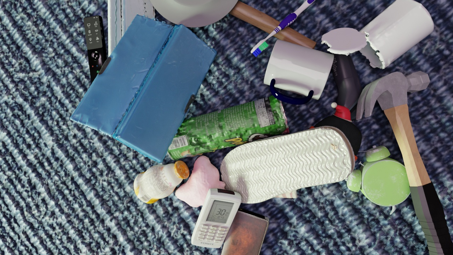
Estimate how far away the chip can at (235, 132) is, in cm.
58.6
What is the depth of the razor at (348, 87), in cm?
56.1
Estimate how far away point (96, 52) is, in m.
0.647
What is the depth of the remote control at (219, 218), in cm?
59.2
